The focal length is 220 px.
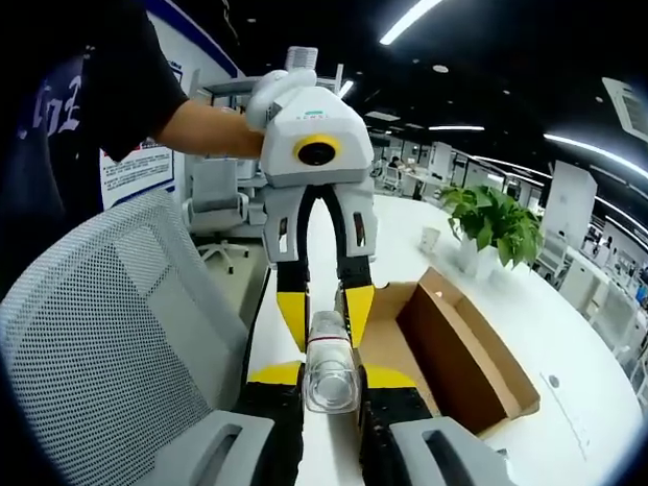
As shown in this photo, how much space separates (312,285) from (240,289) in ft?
4.43

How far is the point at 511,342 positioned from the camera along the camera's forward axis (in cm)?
32.8

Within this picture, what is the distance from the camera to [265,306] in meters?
0.41

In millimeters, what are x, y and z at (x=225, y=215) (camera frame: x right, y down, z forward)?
(-919, -272, 1919)

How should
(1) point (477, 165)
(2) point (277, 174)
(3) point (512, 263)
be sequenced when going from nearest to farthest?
1. (2) point (277, 174)
2. (3) point (512, 263)
3. (1) point (477, 165)

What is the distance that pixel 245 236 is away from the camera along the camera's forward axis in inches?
90.92

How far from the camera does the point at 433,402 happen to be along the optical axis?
0.754ft

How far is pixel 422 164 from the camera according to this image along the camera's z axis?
5867mm

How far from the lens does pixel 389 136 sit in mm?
5856

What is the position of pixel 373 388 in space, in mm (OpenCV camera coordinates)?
(20, 60, 75)

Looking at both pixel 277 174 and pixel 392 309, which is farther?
pixel 392 309

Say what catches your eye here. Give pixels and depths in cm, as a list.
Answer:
- bottle [330, 364]: 9.6 cm
- box [457, 354]: 23.9 cm
- potted plant [494, 228]: 48.7 cm

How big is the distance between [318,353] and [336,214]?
0.336 feet

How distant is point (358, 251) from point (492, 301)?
572 mm

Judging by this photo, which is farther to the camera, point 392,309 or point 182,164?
point 182,164

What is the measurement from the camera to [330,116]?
0.11 metres

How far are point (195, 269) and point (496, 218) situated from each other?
0.70 m

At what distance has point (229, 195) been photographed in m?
1.98
